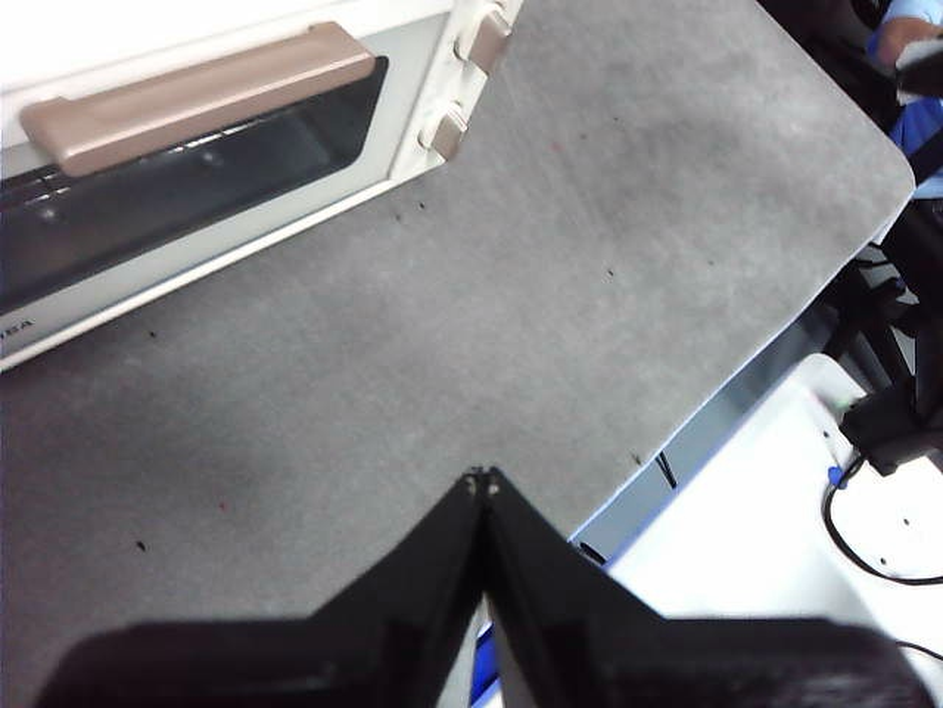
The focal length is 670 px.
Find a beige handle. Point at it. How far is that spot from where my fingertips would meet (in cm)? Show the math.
Where the fingertips would meet: at (487, 515), depth: about 12.3 cm
Beige handle: at (90, 133), depth: about 22.3 cm
Forward = object depth - fingertip depth = 22.3 - 12.3 = 10.0 cm
Right of the fingertips: about -13.1 cm
Down from the fingertips: about -10.3 cm
Total distance = sqrt(forward^2 + right^2 + down^2) = sqrt(10.0^2 + (-13.1)^2 + (-10.3)^2) = 19.4 cm
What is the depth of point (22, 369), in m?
0.36
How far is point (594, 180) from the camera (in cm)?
59.8
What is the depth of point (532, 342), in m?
0.49
